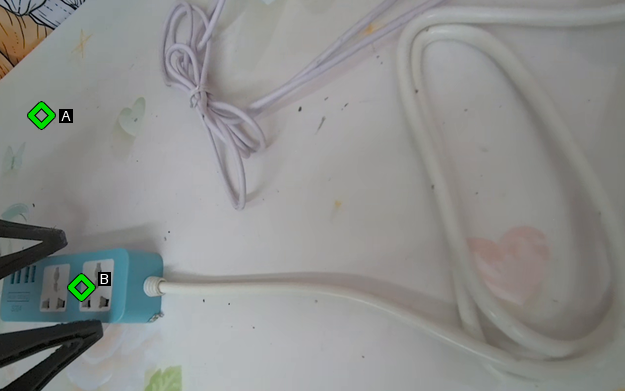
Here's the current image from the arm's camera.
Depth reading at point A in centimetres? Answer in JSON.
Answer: {"value_cm": 35.5}
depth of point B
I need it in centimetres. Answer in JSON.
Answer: {"value_cm": 21.7}
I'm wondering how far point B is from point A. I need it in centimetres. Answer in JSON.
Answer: {"value_cm": 24.3}
